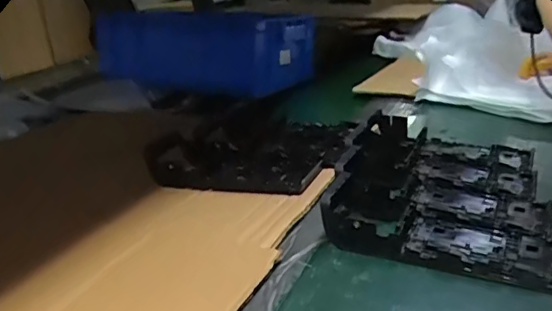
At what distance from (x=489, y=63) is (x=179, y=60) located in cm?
57.2

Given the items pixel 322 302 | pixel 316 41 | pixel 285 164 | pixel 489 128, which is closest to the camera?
pixel 322 302

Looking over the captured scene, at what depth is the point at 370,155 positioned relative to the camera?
66.9 centimetres

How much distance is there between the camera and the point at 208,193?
64.8cm

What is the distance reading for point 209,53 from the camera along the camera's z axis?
38.91 inches

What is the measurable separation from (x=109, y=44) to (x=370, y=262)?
2.552ft

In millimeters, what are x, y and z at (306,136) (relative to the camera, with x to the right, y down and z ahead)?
(45, -27, 768)

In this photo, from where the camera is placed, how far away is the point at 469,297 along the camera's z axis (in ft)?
1.439

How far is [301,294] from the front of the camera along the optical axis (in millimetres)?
443

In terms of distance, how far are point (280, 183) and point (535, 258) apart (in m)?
0.281

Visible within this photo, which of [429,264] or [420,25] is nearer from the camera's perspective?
[429,264]

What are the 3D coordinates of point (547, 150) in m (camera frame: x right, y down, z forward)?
(0.389, -0.007, 0.759)

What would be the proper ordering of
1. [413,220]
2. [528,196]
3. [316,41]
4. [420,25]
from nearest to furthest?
1. [413,220]
2. [528,196]
3. [316,41]
4. [420,25]

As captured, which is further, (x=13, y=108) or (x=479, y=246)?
(x=13, y=108)

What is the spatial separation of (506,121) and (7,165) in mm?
769

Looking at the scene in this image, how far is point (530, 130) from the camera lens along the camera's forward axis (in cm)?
82.0

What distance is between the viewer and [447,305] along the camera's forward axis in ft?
1.402

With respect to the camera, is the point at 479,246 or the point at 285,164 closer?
the point at 479,246

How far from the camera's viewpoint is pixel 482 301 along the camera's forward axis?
431 mm

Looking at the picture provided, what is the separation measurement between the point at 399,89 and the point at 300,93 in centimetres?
19.9

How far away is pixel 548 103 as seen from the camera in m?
0.824

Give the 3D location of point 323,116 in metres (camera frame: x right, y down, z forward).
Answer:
(0.097, -0.079, 1.078)

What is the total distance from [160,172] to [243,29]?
0.355 m
